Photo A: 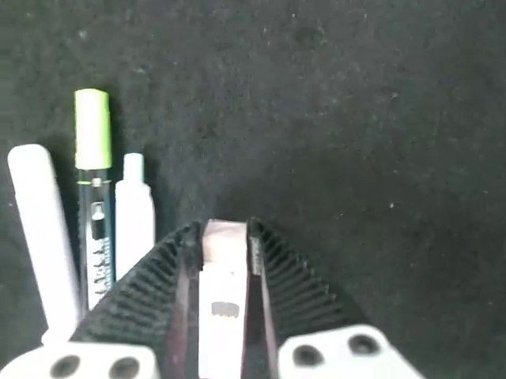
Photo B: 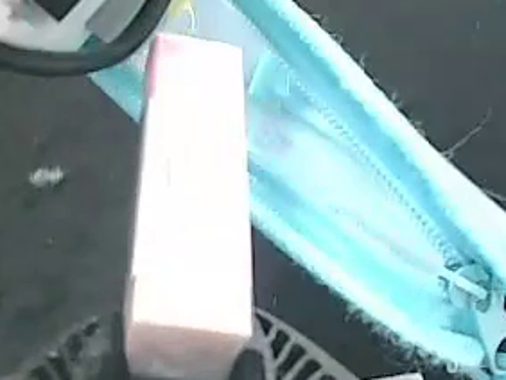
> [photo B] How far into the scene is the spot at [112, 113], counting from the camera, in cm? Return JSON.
{"value_cm": 33.3}
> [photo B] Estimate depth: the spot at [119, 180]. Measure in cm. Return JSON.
{"value_cm": 31.5}
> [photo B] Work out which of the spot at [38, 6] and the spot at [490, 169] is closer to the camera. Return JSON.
{"value": "spot at [38, 6]"}
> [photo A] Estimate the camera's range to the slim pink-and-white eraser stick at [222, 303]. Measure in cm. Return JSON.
{"value_cm": 12.3}
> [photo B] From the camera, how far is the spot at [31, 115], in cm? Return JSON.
{"value_cm": 32.3}
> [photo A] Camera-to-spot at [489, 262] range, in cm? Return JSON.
{"value_cm": 13.7}
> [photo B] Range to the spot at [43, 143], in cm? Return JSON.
{"value_cm": 31.7}
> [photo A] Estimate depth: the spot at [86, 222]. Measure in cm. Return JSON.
{"value_cm": 11.8}
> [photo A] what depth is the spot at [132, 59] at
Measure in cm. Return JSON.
{"value_cm": 11.8}
